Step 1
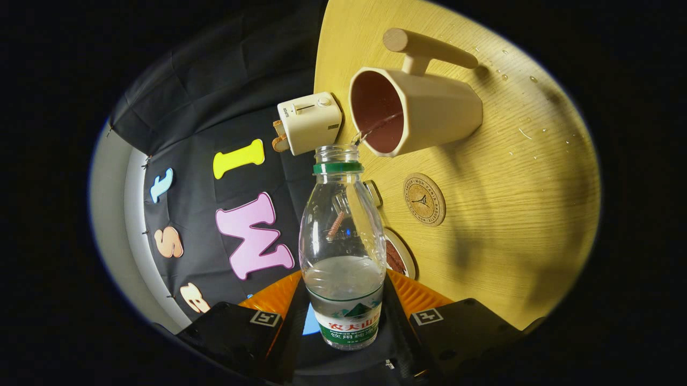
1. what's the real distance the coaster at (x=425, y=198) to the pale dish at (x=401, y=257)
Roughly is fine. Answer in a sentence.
It's about 18 cm.
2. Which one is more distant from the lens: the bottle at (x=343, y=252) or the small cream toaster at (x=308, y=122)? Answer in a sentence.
I'd go with the small cream toaster.
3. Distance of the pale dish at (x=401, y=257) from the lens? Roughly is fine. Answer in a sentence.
That's 36 cm.
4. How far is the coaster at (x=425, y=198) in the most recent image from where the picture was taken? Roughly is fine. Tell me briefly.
Roughly 27 cm.
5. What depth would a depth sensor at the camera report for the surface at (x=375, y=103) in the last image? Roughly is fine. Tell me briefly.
14 cm from the camera.
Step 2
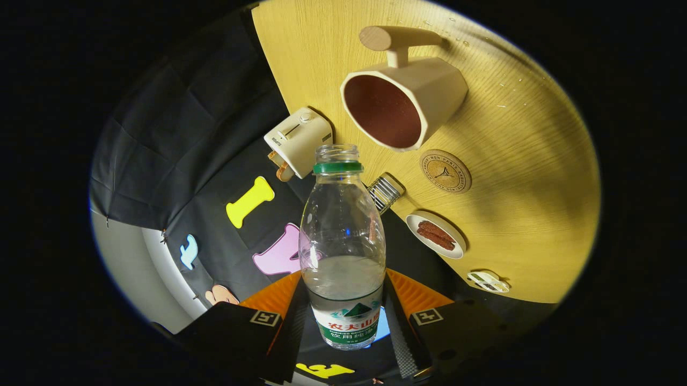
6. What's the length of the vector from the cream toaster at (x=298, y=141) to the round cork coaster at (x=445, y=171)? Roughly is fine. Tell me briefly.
32 cm
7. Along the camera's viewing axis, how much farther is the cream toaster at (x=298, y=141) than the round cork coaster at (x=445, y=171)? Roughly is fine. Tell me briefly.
By about 13 cm.
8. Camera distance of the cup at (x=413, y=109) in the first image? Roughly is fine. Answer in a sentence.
The cup at (x=413, y=109) in the first image sits about 9 cm away.
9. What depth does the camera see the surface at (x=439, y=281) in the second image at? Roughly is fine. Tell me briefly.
57 cm or so.
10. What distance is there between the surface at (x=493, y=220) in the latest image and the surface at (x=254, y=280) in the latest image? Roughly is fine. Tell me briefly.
88 cm or so.
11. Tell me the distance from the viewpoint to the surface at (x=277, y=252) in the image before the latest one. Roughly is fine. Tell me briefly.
Somewhere near 59 cm.
